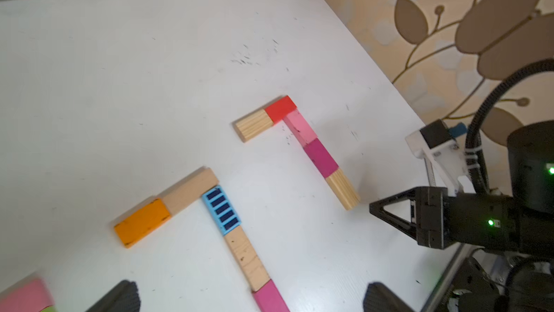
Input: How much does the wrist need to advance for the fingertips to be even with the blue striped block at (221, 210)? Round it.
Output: 0.19 m.
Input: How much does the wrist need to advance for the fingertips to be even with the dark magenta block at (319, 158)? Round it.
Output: 0.29 m.
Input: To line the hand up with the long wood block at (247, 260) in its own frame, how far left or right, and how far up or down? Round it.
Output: Left by 0.01 m, down by 0.15 m.
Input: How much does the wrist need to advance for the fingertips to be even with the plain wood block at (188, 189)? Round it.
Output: 0.20 m.
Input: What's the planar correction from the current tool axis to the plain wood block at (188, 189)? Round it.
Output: Left by 0.08 m, down by 0.08 m.
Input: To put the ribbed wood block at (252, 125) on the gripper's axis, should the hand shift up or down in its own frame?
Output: Down.
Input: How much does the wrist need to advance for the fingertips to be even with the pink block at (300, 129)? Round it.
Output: 0.32 m.
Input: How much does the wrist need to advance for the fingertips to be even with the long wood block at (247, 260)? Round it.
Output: 0.15 m.
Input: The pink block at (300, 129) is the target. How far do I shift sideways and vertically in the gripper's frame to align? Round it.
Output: Right by 0.08 m, down by 0.05 m.
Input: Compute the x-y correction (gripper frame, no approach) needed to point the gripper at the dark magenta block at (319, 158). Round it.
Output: Right by 0.11 m, down by 0.09 m.
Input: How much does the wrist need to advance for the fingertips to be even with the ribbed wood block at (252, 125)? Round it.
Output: 0.29 m.
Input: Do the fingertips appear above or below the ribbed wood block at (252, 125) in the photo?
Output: Below.
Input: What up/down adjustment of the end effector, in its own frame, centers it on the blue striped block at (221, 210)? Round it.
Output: Down by 0.11 m.
